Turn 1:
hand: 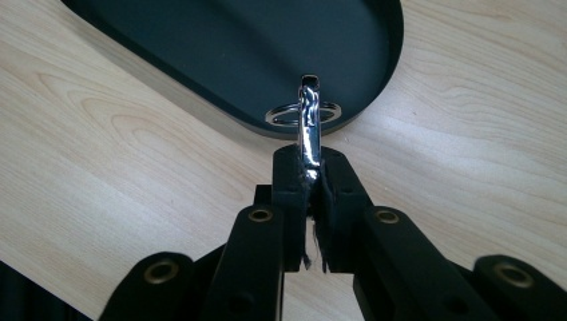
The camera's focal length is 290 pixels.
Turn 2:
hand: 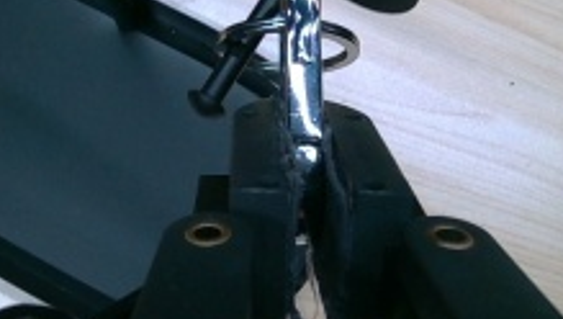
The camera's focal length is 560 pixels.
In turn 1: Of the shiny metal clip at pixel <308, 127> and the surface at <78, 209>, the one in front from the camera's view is the shiny metal clip at pixel <308, 127>.
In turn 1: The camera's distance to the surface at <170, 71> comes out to 9.2 in.
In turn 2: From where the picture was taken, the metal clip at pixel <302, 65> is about 3.5 in away.
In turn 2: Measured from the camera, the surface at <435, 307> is 2.6 in away.
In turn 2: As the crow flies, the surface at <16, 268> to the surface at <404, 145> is 8.4 in.
